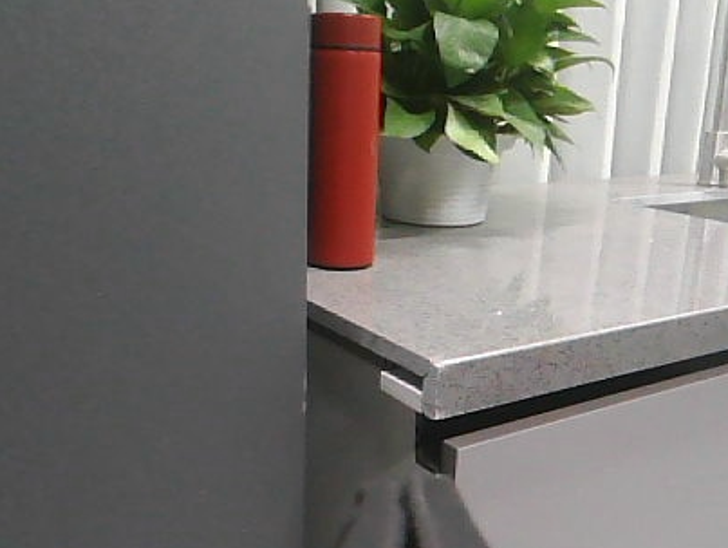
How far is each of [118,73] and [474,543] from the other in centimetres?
41.1

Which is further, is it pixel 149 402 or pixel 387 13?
pixel 387 13

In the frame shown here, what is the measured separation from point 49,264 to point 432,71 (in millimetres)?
678

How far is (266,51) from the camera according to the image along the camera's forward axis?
51.6 centimetres

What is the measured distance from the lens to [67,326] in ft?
1.52

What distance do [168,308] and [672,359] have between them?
1.632 feet

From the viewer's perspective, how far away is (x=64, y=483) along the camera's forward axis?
1.551 feet

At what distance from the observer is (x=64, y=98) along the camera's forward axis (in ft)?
1.45

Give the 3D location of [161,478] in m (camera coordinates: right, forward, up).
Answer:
(-0.118, 0.522, -0.119)

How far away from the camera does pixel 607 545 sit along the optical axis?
2.620ft

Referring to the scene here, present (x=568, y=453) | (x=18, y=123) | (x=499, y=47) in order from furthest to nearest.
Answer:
1. (x=499, y=47)
2. (x=568, y=453)
3. (x=18, y=123)

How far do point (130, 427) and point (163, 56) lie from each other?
7.98 inches

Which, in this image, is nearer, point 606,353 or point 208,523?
point 208,523

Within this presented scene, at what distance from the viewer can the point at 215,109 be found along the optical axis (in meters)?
0.50

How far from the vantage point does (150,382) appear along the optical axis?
0.50m

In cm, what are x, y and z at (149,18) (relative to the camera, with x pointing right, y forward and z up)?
(-11.0, 46.5, 13.0)

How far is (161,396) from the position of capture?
51.1cm

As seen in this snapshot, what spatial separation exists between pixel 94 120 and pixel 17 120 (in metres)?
0.04

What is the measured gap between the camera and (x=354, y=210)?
2.849 ft

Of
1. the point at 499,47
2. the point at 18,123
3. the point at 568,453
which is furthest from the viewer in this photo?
the point at 499,47

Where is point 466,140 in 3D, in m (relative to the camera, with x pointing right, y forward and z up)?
(0.117, 1.008, 0.151)

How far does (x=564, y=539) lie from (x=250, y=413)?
0.35m

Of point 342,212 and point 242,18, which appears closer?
point 242,18
